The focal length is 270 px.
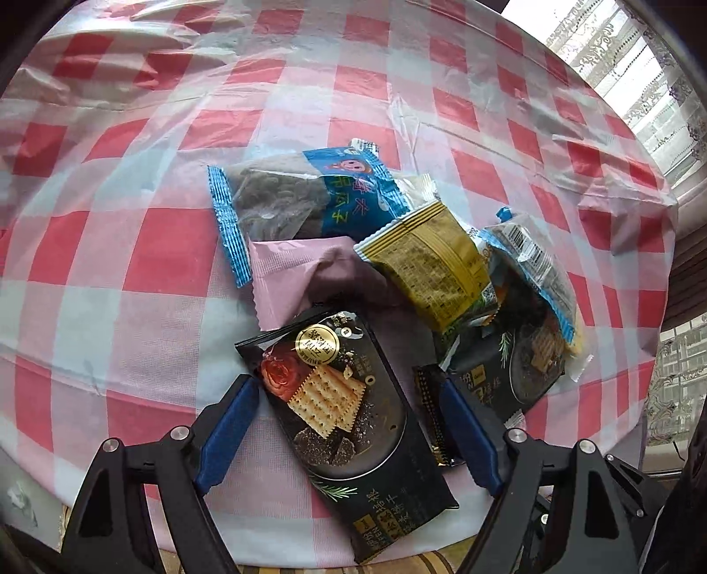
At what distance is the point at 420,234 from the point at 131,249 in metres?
0.161

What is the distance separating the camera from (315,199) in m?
0.116

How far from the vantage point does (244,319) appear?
0.419 feet

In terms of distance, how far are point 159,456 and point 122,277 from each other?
0.368 ft

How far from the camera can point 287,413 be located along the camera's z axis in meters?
0.106

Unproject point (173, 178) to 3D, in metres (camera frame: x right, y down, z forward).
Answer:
(-0.117, -0.085, 0.140)

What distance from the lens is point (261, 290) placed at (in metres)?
0.104

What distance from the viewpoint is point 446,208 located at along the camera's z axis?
0.125 m

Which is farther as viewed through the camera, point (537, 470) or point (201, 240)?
point (201, 240)

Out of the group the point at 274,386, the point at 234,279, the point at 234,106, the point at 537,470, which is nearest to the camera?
the point at 537,470

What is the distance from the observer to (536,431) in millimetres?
146

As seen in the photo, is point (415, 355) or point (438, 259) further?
point (415, 355)

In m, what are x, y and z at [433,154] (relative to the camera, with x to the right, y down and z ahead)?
(0.072, -0.130, 0.201)

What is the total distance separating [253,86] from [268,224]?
189mm

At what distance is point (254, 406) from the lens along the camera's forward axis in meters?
0.111

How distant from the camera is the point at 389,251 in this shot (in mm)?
115

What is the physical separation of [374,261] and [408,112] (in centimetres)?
20.4
